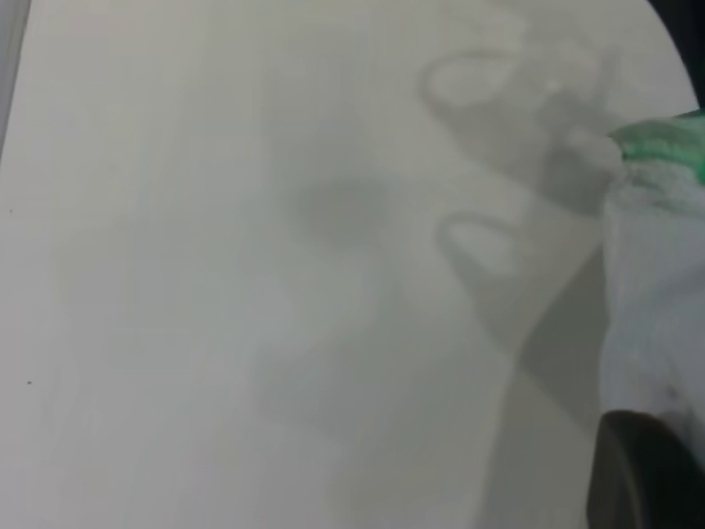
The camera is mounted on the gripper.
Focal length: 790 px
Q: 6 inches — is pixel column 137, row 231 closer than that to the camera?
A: no
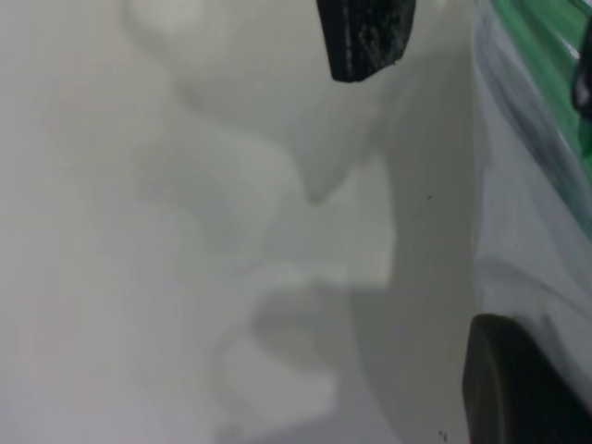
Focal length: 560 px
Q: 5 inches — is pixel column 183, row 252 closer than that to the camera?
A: no
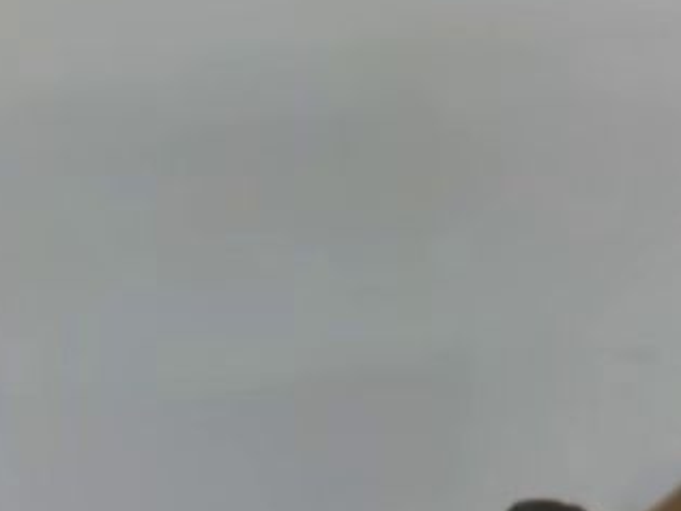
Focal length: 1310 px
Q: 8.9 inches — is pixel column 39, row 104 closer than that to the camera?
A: no
